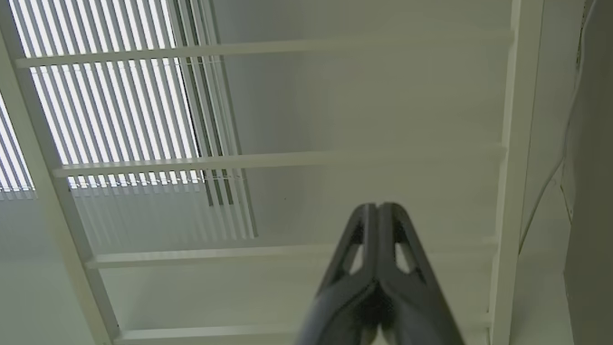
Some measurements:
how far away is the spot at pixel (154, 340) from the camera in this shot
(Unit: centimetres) 105.7 centimetres
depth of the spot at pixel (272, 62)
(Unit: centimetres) 102.1 centimetres
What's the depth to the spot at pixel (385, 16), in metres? 0.945 metres
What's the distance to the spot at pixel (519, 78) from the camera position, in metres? 0.690 metres
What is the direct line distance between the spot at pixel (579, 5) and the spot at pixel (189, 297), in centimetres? 107.3 centimetres
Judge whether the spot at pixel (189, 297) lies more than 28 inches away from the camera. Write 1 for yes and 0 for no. 1
